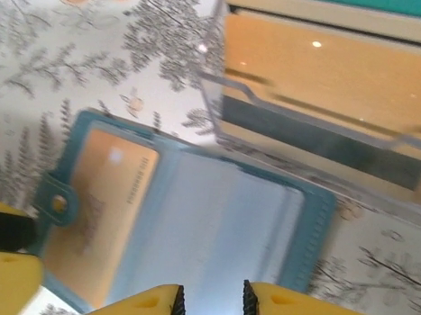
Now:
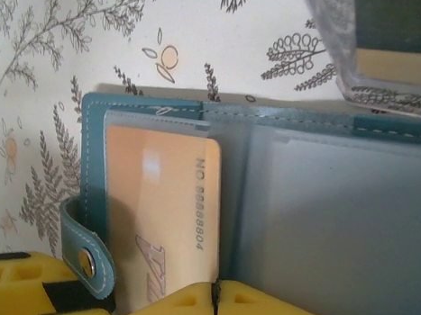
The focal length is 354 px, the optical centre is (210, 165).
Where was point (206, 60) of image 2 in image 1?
[157, 111]
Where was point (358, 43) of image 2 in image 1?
[223, 119]
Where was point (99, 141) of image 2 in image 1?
[79, 140]
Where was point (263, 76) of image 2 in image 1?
[182, 124]
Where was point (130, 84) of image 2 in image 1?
[108, 112]
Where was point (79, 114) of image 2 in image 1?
[65, 122]
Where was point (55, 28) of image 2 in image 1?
[62, 67]
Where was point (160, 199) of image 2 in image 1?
[114, 175]
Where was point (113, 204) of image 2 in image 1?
[76, 175]
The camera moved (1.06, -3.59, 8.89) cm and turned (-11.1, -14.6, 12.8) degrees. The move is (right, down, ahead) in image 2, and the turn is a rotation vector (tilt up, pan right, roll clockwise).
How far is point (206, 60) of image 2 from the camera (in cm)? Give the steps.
Same point in image 1: (157, 111)
Lens distortion: small
Without the rotation = (157, 111) rotated by (11.1, 14.6, -12.8) degrees = (228, 43)
Disparity in x = 228 - 206 = 22 px
Pixels from centre = 228 - 210 = 18 px
Depth = (focal length * move right - pixels from centre * move ahead) / disparity = (354 * 1.06 - 18 * 8.89) / 22 = (375.24 - 160.02) / 22 = 215.22 / 22 = 9.8 cm
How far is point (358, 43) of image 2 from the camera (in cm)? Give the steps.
Same point in image 1: (223, 119)
Lens distortion: small
Without the rotation = (223, 119) rotated by (11.1, 14.6, -12.8) degrees = (299, 31)
Disparity in x = 299 - 358 = -59 px
Pixels from centre = 299 - 210 = 89 px
Depth = (focal length * move right - pixels from centre * move ahead) / disparity = (354 * 1.06 - 89 * 8.89) / (-59) = (375.24 - 791.21) / (-59) = -415.97 / (-59) = 7.1 cm
